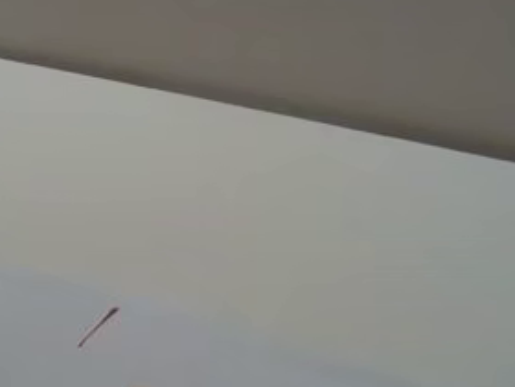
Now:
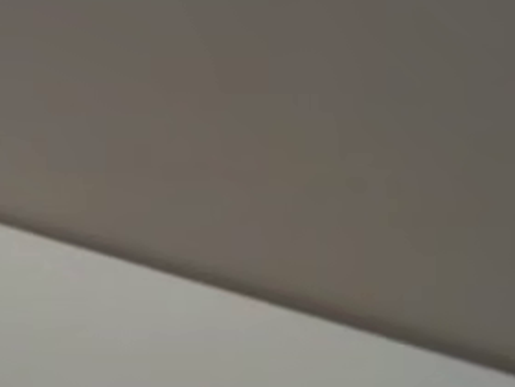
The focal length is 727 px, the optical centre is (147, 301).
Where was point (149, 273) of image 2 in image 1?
[153, 93]
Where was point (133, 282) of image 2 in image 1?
[134, 103]
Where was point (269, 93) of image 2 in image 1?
out of view
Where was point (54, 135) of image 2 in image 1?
out of view
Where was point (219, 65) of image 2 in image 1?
out of view
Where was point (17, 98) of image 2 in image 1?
out of view
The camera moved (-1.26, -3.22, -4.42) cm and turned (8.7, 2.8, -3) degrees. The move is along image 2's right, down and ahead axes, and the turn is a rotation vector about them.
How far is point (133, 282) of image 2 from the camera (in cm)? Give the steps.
In image 1: (134, 103)
Lens distortion: small
Corrected for the turn = (134, 103) rotated by (-8.7, -2.8, 3) degrees = (107, 216)
Disparity in y = 216 − 282 = -66 px
Pixels from centre = 216 − 301 = -85 px
Depth = (focal length × move down − pixels from centre × move ahead) ÷ disparity = (727 × (-3.22) − (-85) × (-4.42)) ÷ (-66) = (-2340.94 − 375.7) ÷ (-66) = -2716.64 ÷ (-66) = 41.2 cm
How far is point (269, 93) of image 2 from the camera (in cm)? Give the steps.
In image 1: out of view, so can't triangulate
Depth ≈ 33.1 cm
